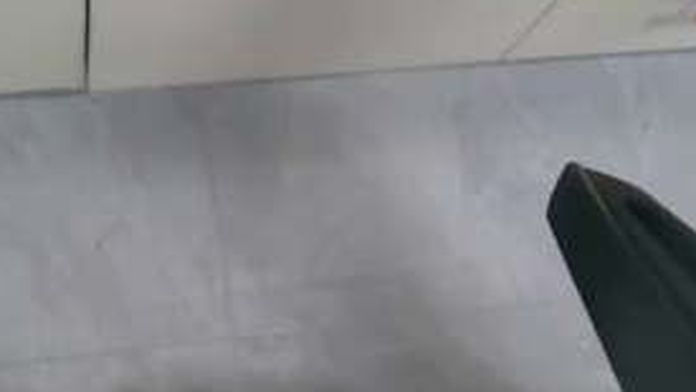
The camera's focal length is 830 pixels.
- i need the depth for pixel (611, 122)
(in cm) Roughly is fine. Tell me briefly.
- Pixel (611, 122) lies at roughly 100cm from the camera.
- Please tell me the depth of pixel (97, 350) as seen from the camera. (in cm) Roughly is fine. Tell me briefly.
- The distance between the lens and pixel (97, 350) is 72cm.
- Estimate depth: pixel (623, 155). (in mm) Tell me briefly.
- Pixel (623, 155) appears at a camera distance of 998mm.
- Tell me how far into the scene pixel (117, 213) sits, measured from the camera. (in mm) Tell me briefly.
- From where the picture was taken, pixel (117, 213) is about 761mm away.
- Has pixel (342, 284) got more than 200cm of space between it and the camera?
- no
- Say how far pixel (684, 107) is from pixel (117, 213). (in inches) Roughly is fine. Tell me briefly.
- As the crow flies, pixel (684, 107) to pixel (117, 213) is 27in.
